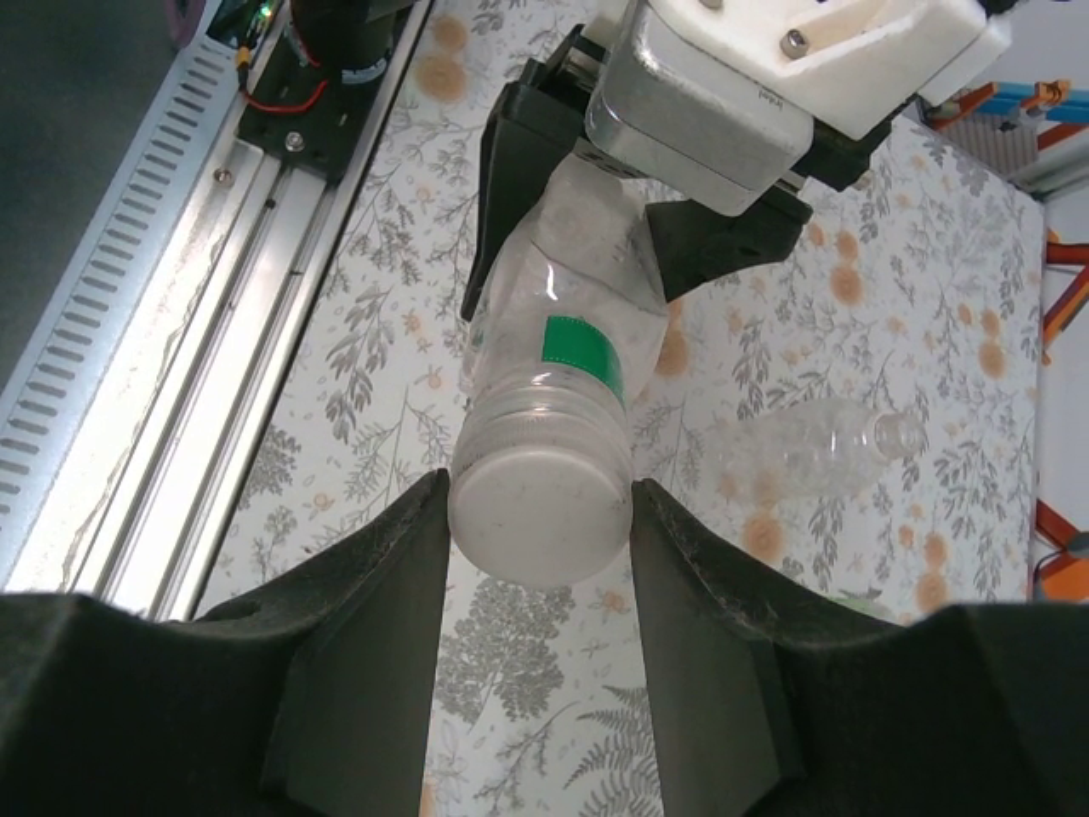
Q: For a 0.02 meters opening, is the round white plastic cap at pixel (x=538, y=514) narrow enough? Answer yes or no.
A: no
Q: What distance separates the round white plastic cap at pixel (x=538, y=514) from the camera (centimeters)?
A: 13.6 centimeters
